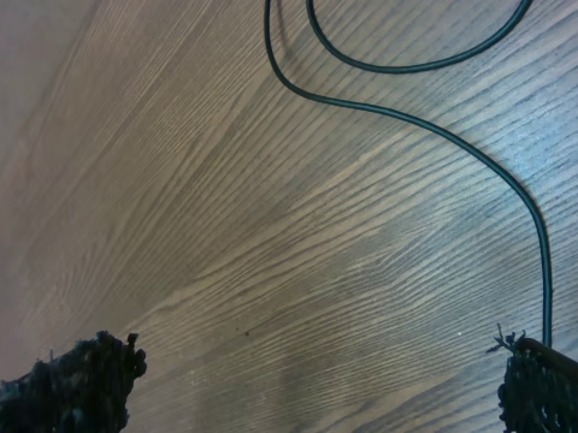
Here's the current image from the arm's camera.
camera to the point at (432, 39) distance pls
I need it in cm.
25.2 centimetres

how much deeper in the frame is the point at (59, 140) than the point at (94, 409)
I need it in cm.
49.2 centimetres

Let me know how far beyond the point at (554, 147) the point at (71, 178) sits along the viewing direction. I need it in cm.
34.8 centimetres

Does the point at (432, 254) fall at a range of less than 20 centimetres from the camera?
no

